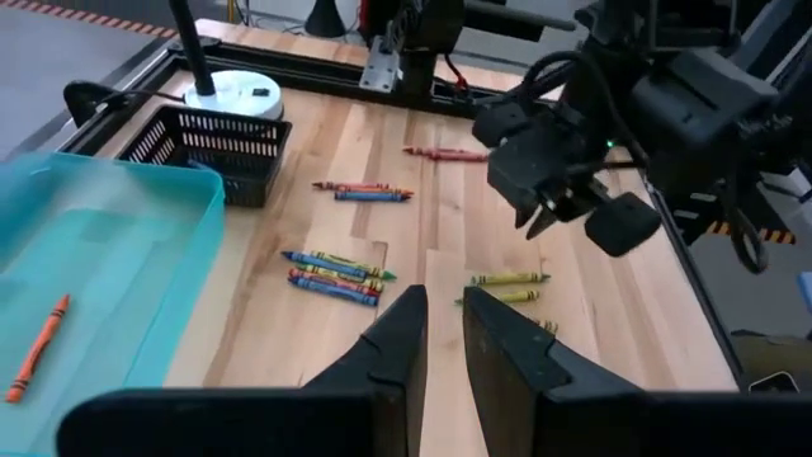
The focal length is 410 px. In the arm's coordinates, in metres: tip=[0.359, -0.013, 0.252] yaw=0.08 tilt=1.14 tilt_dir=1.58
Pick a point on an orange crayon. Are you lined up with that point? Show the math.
Orange crayon: at (55, 317)
Spot straight below the gripper: below the picture
Error right in the picture ≈ -0.275 m
Error up in the picture ≈ 0.125 m
Picture right, in the arm's axes = (cos(yaw), sin(yaw)) = (cos(0.08), sin(0.08)) = (0.997, 0.080)
Picture up, in the arm's axes = (-sin(yaw), cos(yaw)) = (-0.080, 0.997)
Move = error right · picture right + error up · picture up = -0.275 · (0.997, 0.080) + 0.125 · (-0.080, 0.997) = (-0.284, 0.103) m
Target = tip + move = (0.359, -0.013) + (-0.284, 0.103) = (0.075, 0.090) m
Length of the move = √((-0.284)² + 0.103²) = 0.302 m
Lined up (within 0.02 m)? 0.302 ≥ 0.02, so no
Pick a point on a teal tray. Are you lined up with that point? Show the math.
Teal tray: at (111, 222)
Spot straight below the gripper: below the picture
Error right in the picture ≈ -0.286 m
Error up in the picture ≈ 0.240 m
Picture right, in the arm's axes = (cos(yaw), sin(yaw)) = (cos(0.08), sin(0.08)) = (0.997, 0.080)
Picture up, in the arm's axes = (-sin(yaw), cos(yaw)) = (-0.080, 0.997)
Move = error right · picture right + error up · picture up = -0.286 · (0.997, 0.080) + 0.240 · (-0.080, 0.997) = (-0.304, 0.216) m
Target = tip + move = (0.359, -0.013) + (-0.304, 0.216) = (0.055, 0.203) m
Length of the move = √((-0.304)² + 0.216²) = 0.373 m
Lined up (within 0.02 m)? 0.373 ≥ 0.02, so no
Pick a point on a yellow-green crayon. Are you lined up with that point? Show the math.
Yellow-green crayon: at (514, 278)
Spot straight below the gripper: below the picture
Error right in the picture ≈ 0.140 m
Error up in the picture ≈ 0.215 m
Picture right, in the arm's axes = (cos(yaw), sin(yaw)) = (cos(0.08), sin(0.08)) = (0.997, 0.080)
Picture up, in the arm's axes = (-sin(yaw), cos(yaw)) = (-0.080, 0.997)
Move = error right · picture right + error up · picture up = 0.140 · (0.997, 0.080) + 0.215 · (-0.080, 0.997) = (0.122, 0.226) m
Target = tip + move = (0.359, -0.013) + (0.122, 0.226) = (0.481, 0.213) m
Length of the move = √(0.122² + 0.226²) = 0.257 m
Lined up (within 0.02 m)? 0.257 ≥ 0.02, so no
